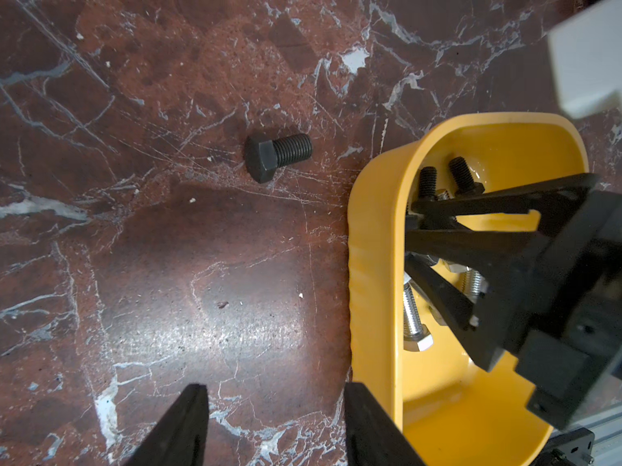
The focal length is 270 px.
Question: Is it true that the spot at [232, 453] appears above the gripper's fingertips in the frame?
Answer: no

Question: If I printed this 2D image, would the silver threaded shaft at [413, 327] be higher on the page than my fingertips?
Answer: yes

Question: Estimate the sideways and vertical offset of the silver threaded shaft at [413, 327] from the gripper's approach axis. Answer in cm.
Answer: right: 10.9 cm; down: 6.6 cm

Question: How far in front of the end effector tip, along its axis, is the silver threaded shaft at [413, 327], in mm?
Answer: about 103 mm

